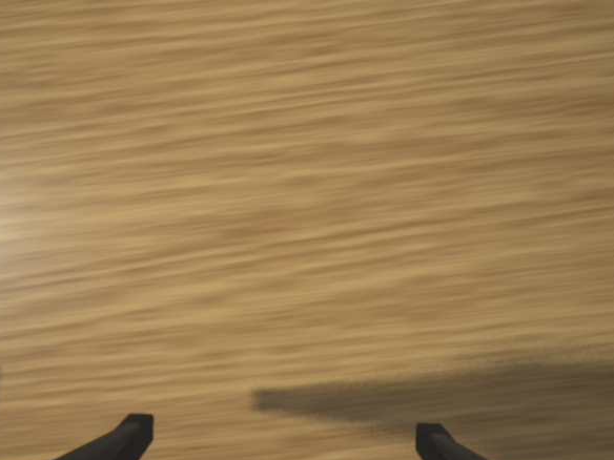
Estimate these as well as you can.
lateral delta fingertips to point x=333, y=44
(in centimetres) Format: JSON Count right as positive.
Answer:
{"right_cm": 2.1}
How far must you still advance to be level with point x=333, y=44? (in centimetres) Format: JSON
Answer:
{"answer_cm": 2.9}
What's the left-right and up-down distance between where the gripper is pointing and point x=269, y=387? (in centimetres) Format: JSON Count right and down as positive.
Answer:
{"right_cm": -0.7, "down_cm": -0.5}
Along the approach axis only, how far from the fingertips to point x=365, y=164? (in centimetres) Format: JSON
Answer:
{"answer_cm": 3.0}
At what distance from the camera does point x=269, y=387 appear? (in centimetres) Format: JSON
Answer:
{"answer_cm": 17.0}
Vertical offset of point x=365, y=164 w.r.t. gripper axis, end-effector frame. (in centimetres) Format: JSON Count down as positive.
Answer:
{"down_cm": -10.2}
